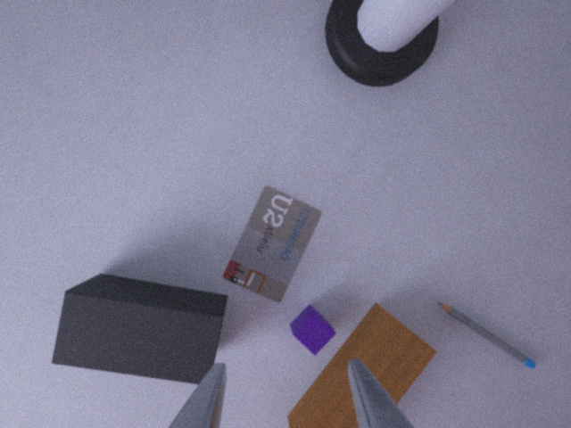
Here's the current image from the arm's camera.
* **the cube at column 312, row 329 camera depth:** 0.268 meters
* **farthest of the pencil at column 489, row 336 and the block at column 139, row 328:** The pencil
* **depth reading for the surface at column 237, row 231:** 0.282 meters
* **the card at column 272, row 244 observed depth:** 0.285 meters
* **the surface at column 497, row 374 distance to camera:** 0.314 meters
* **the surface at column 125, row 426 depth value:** 0.280 meters
